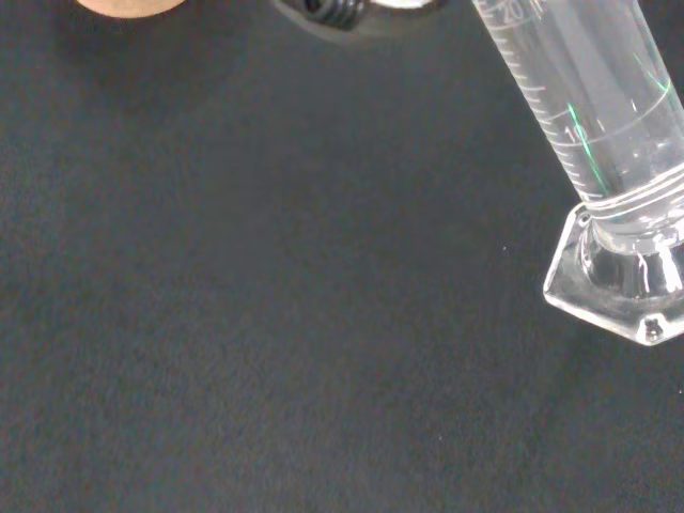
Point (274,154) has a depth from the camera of 272 millimetres.
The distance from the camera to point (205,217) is 272 millimetres.
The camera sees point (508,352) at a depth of 257 millimetres.
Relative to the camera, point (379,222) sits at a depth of 266 millimetres.
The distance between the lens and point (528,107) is 266 millimetres.
